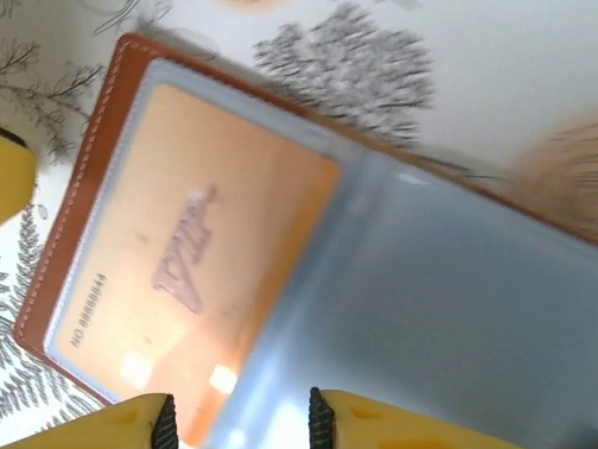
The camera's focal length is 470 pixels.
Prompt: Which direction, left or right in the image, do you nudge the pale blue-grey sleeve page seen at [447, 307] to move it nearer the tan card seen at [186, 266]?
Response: Left.

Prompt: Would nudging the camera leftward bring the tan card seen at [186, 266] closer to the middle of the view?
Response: Yes.

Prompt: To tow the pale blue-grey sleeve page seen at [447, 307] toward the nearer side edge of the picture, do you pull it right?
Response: Yes.

